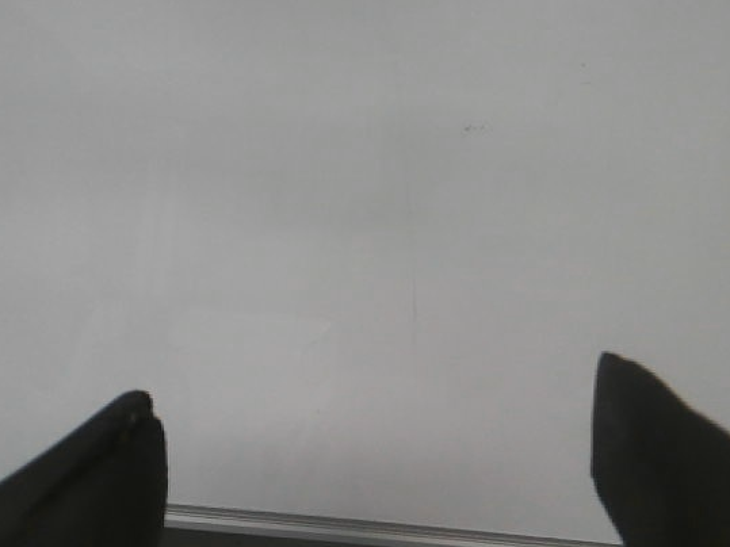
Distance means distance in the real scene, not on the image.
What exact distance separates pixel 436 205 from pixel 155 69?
0.14m

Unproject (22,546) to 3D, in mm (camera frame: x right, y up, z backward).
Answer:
(-37, -30, -75)

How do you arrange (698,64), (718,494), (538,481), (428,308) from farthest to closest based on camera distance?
(538,481) → (428,308) → (698,64) → (718,494)

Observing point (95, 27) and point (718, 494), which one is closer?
point (718, 494)

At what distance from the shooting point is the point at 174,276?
13.66 inches

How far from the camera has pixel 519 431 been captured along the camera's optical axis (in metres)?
0.37

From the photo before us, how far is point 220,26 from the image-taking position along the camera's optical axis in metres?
0.29

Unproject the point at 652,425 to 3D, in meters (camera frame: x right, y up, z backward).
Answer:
(0.041, -0.022, -0.096)

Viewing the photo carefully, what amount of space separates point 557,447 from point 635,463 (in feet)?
0.95

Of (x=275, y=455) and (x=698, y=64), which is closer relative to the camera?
(x=698, y=64)

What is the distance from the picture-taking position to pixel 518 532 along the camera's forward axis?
15.77 inches

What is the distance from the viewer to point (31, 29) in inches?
11.70

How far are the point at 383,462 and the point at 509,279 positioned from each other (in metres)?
0.13

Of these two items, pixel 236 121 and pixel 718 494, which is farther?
pixel 236 121

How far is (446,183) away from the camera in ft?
1.03

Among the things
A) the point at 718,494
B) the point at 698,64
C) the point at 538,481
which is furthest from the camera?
the point at 538,481

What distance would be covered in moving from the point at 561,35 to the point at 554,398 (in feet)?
0.61

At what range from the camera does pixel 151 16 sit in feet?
0.95

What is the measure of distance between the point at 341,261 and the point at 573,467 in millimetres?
178

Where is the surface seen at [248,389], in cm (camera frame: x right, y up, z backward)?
(-6.5, -6.4, -37.5)

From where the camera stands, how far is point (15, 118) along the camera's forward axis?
1.036ft

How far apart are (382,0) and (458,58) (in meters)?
0.04

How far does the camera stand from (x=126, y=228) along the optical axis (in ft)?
1.10
